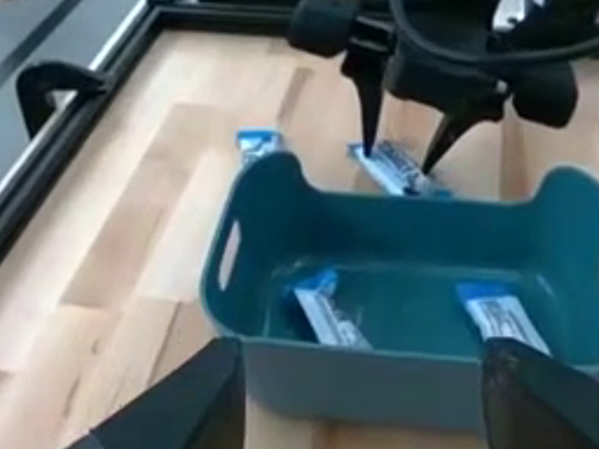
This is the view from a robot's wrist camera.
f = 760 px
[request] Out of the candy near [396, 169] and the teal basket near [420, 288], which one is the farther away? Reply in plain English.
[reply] Of the pair the candy near [396, 169] and the teal basket near [420, 288], the one farther out is the candy.
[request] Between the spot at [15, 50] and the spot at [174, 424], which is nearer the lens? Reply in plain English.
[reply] Between the spot at [174, 424] and the spot at [15, 50], the one more in the foreground is the spot at [174, 424].
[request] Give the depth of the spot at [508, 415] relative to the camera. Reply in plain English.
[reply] The depth at the spot at [508, 415] is 3.7 in.
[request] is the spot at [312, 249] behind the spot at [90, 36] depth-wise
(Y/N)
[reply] N
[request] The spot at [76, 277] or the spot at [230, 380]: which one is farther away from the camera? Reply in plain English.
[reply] When the spot at [76, 277] and the spot at [230, 380] are compared by camera distance, the farther is the spot at [76, 277].
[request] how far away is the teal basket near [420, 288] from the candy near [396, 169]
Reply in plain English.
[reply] The vector from the candy near [396, 169] to the teal basket near [420, 288] has a length of 4.6 in.
